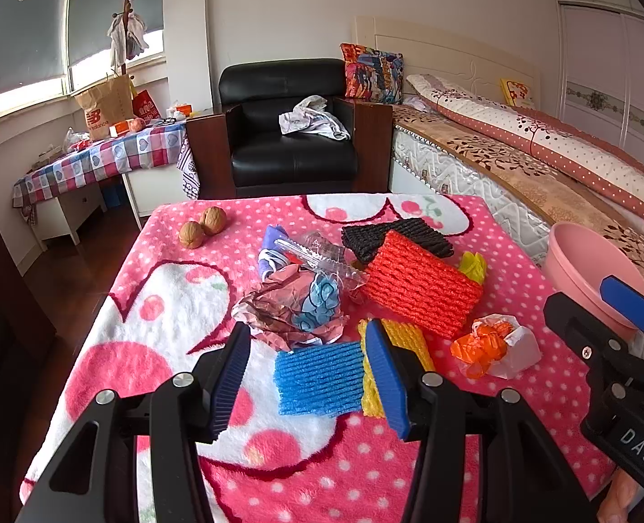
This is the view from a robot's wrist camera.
How far away does the surface at (105, 77) sit from the point where this was shot? Round it.
about 1.16 meters
Which of these two is further from the camera: the surface at (442, 313), the surface at (203, 446)?
the surface at (442, 313)
Is it the surface at (412, 219) or the surface at (262, 350) that's closer to the camera?
the surface at (262, 350)
How do the surface at (232, 483) and the surface at (225, 58) compare, which is closer to the camera?
the surface at (232, 483)
Kindly provide the distance between the surface at (225, 58) and the surface at (105, 77). Round it.
about 0.92 meters
